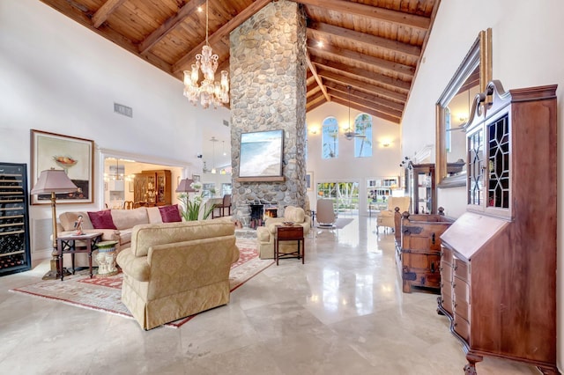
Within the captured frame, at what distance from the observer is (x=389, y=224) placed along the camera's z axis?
695 cm

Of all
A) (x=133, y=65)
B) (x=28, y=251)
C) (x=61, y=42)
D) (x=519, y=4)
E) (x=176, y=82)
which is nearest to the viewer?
(x=519, y=4)

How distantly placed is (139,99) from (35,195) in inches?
131

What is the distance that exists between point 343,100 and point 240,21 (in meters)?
6.29

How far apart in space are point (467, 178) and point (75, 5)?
7.49 metres

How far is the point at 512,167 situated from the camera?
1.55 meters

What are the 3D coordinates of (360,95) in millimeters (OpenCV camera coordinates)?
(3085, -3602, 9836)

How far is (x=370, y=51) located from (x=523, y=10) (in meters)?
5.03

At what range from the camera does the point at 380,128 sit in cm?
1137

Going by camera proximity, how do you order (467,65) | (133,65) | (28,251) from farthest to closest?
(133,65)
(28,251)
(467,65)

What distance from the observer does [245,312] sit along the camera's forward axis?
8.30ft

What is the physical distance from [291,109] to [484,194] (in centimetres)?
523

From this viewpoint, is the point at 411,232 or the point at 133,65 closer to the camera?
the point at 411,232

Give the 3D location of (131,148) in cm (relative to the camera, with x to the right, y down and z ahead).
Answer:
(-382, -100, 640)

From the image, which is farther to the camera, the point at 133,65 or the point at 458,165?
the point at 133,65

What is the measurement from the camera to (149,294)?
2.21 meters

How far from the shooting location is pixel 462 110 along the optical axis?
123 inches

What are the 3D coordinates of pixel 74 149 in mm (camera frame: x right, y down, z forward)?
(-4226, -781, 5121)

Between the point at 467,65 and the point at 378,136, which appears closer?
the point at 467,65

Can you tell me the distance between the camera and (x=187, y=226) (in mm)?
2395

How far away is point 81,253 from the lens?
398 cm

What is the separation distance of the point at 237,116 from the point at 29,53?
4.16m

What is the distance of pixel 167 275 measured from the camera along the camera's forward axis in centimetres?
226
